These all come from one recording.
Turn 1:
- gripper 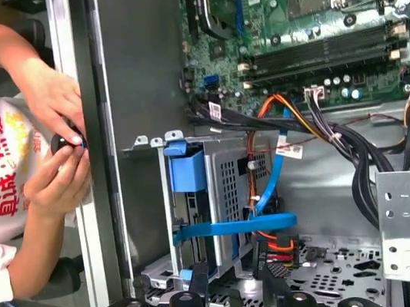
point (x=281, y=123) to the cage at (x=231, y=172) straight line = 6.4 cm
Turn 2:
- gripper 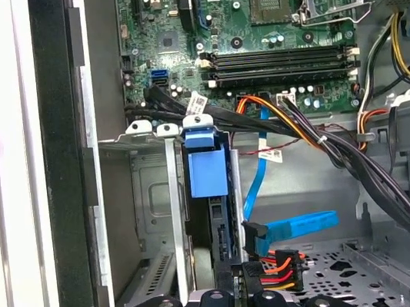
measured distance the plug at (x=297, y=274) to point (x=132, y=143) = 13.5 cm
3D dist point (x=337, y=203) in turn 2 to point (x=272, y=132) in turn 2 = 13.0 cm
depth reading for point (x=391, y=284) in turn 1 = 21.9 cm
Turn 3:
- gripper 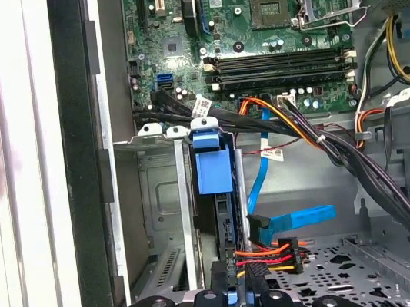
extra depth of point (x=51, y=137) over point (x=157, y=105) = 5.4 cm
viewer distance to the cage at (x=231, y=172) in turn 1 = 26.8 cm
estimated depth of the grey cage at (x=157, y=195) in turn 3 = 34.5 cm
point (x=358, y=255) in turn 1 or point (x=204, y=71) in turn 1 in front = point (x=358, y=255) in turn 1
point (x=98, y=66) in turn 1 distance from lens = 25.7 cm
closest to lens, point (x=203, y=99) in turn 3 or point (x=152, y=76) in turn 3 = point (x=203, y=99) in turn 3
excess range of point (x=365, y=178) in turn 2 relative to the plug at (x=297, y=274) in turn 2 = 4.3 cm
